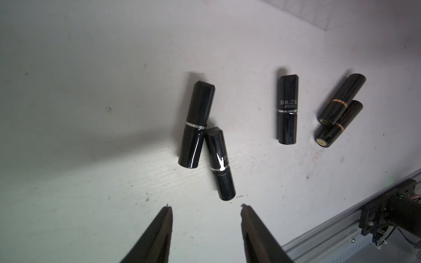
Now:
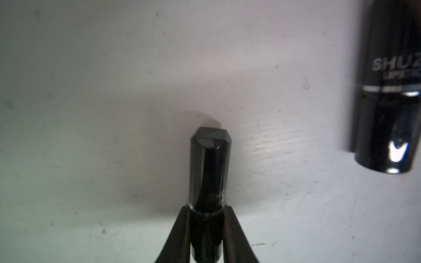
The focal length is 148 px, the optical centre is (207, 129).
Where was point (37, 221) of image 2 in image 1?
[96, 196]
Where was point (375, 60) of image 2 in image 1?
[281, 100]
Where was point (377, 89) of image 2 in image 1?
[282, 111]
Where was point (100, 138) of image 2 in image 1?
[161, 132]
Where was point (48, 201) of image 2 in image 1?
[111, 179]
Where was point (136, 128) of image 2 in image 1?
[183, 126]
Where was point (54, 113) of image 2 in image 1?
[137, 116]
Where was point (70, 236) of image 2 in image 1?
[119, 207]
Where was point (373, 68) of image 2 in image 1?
[280, 103]
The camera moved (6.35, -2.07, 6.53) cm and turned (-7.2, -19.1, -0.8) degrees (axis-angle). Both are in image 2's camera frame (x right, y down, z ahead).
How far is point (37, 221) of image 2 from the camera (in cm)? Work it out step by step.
In image 1: (96, 196)
Lens distortion: small, but non-square pixels can throw off triangulation
Estimated depth: about 9.8 cm
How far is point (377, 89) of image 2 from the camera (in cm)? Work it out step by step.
In image 1: (282, 111)
Lens distortion: small
Without the rotation = (282, 111) rotated by (7.2, 19.1, 0.8) degrees = (364, 85)
Shift in x = 364 - 377 = -13 px
Pixels from centre = 364 - 207 = 157 px
Depth = (focal length * move right - pixels from centre * move ahead) / shift = (148 * 6.35 - 157 * 6.53) / (-13) = (939.8 - 1025.21) / (-13) = -85.41 / (-13) = 6.6 cm
